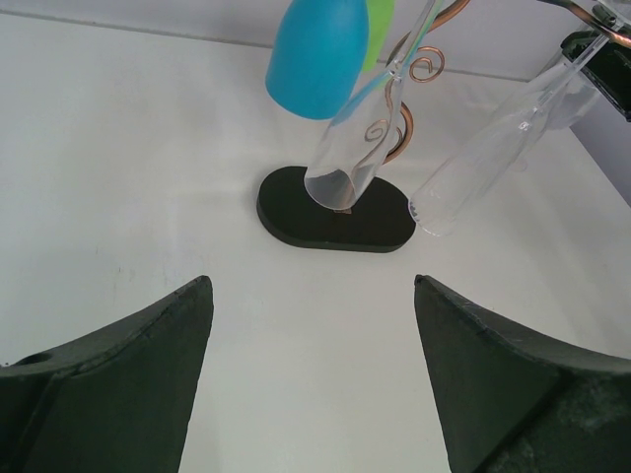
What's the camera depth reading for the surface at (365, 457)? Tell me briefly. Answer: The camera is 36.8 cm from the surface at (365, 457).
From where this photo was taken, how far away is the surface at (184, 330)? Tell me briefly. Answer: Approximately 11.6 cm.
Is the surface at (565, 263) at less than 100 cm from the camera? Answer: Yep
